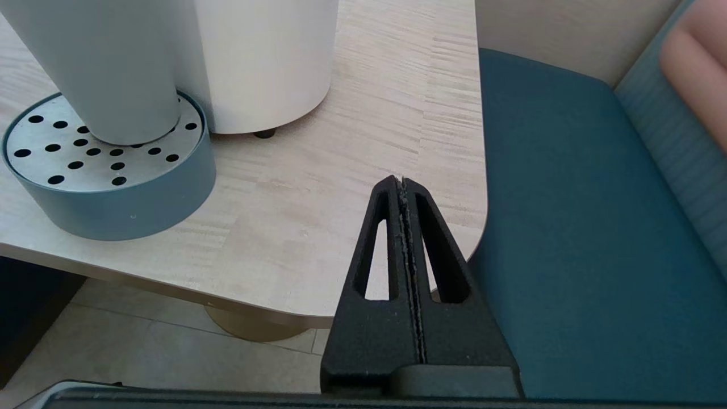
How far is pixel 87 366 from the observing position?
0.90 metres

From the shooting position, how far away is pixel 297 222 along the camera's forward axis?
0.28 m

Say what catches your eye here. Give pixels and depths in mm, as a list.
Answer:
- tray [107,170]: 229 mm

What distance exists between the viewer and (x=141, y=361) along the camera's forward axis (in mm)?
920

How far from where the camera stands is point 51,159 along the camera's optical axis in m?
0.23

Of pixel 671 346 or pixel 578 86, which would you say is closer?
pixel 671 346

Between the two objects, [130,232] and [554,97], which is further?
[554,97]

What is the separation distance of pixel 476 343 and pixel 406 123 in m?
0.33

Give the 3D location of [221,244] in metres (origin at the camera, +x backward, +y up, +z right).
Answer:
(-0.261, -0.027, -0.102)

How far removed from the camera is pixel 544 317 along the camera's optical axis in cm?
59.3

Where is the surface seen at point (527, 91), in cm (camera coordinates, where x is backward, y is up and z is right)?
(-104.6, 32.9, 46.7)

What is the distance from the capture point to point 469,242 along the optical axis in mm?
291

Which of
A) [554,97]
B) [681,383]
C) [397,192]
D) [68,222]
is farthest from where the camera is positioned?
[554,97]

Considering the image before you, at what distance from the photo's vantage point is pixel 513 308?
1.960 feet

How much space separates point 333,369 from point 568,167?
3.026ft

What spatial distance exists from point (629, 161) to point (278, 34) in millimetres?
945

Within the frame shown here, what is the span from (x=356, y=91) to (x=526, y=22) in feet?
3.43

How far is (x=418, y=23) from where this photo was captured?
0.55m
